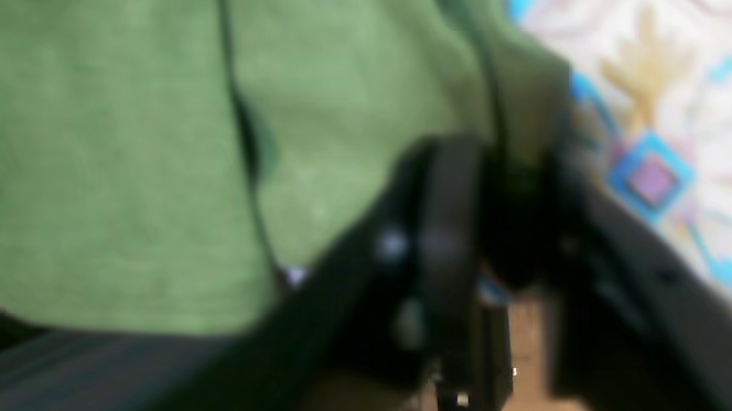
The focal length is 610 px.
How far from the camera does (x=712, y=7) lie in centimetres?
9.4

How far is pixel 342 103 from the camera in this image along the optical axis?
0.405ft

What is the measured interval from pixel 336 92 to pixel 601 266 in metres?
0.065

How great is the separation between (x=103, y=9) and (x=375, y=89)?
6.4 centimetres

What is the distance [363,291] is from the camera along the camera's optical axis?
8.1 cm

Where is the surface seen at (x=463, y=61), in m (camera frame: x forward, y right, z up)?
(0.108, 0.018, 0.026)

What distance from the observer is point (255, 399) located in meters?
0.065

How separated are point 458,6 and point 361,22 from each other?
0.067 feet

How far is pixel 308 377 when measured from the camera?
2.66 inches

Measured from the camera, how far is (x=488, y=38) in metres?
0.104

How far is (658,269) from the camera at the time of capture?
0.074 metres

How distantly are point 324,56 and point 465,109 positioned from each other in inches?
1.21

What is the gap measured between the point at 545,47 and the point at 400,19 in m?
0.027

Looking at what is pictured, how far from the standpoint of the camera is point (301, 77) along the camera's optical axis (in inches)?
4.95

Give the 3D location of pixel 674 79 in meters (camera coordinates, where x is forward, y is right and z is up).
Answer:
(0.100, 0.055, 0.023)

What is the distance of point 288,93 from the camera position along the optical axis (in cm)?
12.8

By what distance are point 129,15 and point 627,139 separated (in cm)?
10.7

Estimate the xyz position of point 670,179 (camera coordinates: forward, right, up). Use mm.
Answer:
(104, 57, 5)
